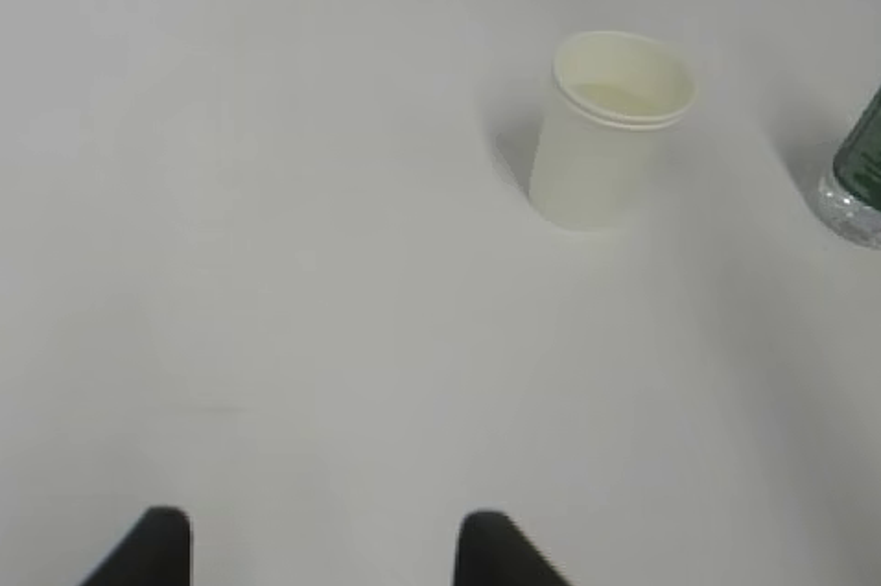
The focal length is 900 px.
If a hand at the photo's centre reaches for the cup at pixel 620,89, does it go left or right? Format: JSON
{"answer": "right"}

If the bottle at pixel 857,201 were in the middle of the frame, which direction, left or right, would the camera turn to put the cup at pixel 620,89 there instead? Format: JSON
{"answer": "left"}

